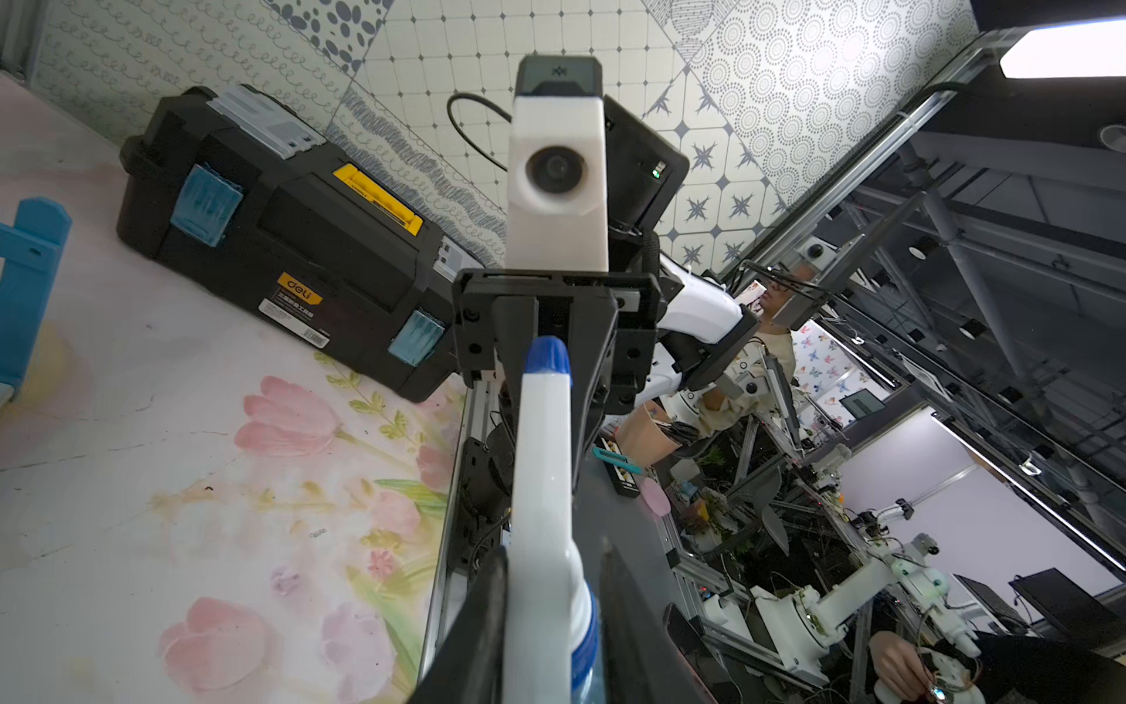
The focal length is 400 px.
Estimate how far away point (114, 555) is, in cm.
28.7
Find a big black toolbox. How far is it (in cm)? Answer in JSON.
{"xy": [252, 206], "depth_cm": 43.2}
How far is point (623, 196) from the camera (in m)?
0.23
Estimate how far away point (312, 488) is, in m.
0.42
